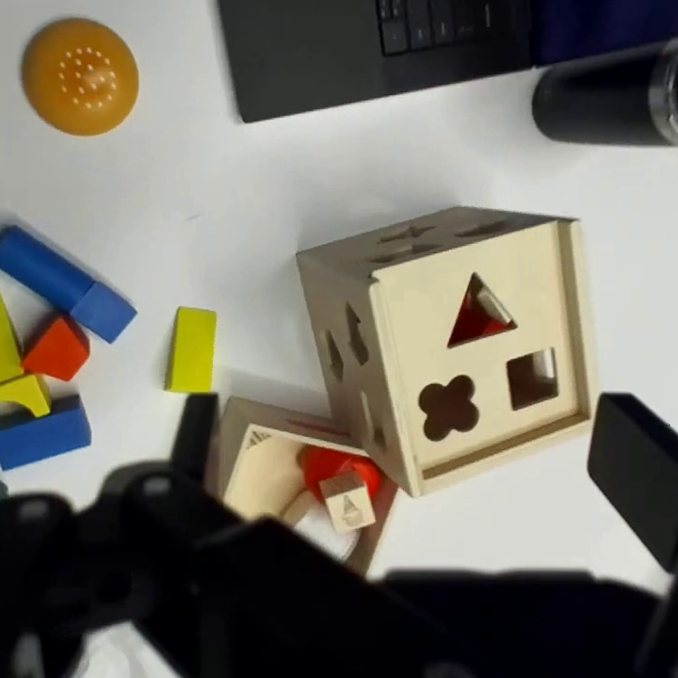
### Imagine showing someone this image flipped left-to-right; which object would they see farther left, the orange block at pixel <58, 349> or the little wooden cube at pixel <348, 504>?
the little wooden cube

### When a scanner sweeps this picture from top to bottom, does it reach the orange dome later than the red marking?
no

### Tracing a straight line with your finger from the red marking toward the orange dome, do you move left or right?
left

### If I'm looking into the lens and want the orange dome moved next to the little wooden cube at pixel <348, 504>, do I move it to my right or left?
left

